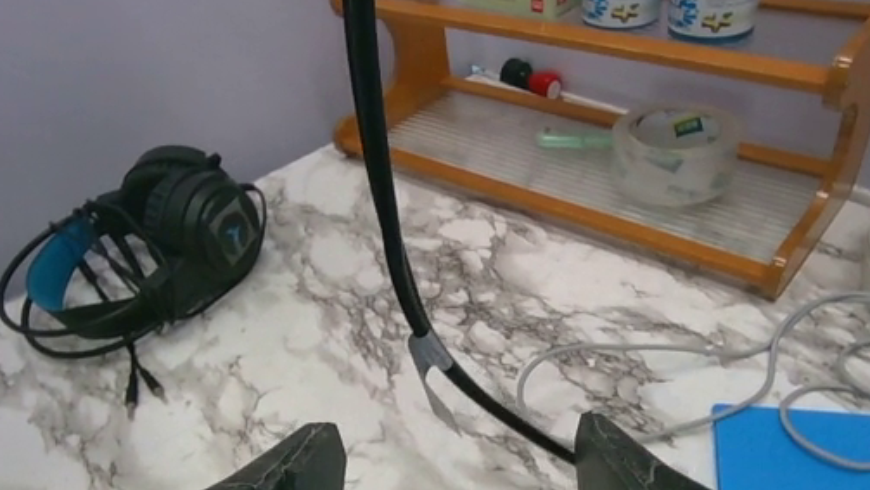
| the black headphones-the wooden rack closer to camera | the black headphones |
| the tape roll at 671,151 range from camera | 57.7 cm |
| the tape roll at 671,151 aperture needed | 10.5 cm |
